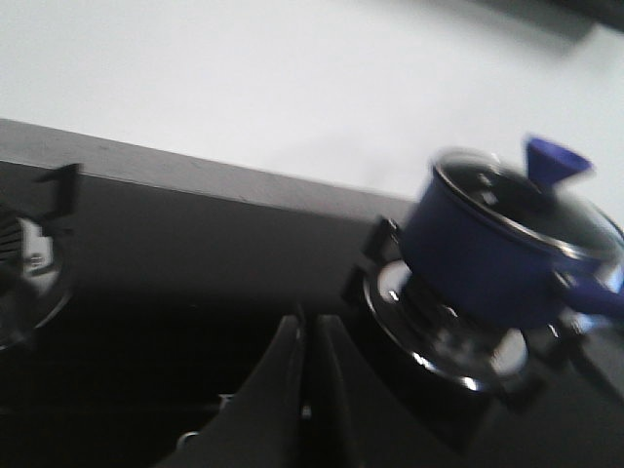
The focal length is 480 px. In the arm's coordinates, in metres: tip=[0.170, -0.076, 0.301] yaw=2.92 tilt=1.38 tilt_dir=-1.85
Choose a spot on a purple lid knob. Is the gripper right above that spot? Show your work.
Purple lid knob: pixel (551, 163)
Going straight down, the gripper lands: below the image
Offset right in the image ≈ 0.195 m
Offset up in the image ≈ 0.248 m
Image right, in the arm's axes = (cos(yaw), sin(yaw)) = (cos(2.92), sin(2.92)) = (-0.976, 0.220)
Image up, in the arm's axes = (-sin(yaw), cos(yaw)) = (-0.220, -0.976)
Move = offset right × image right + offset up × image up = 0.195 × (-0.976, 0.220) + 0.248 × (-0.220, -0.976) = (-0.245, -0.199) m
Goal = tip + move = (0.170, -0.076) + (-0.245, -0.199) = (-0.075, -0.275) m
Length of the move = √((-0.245)² + (-0.199)²) = 0.316 m
Lined up (within 0.02 m)? 0.316 ≥ 0.02, so no
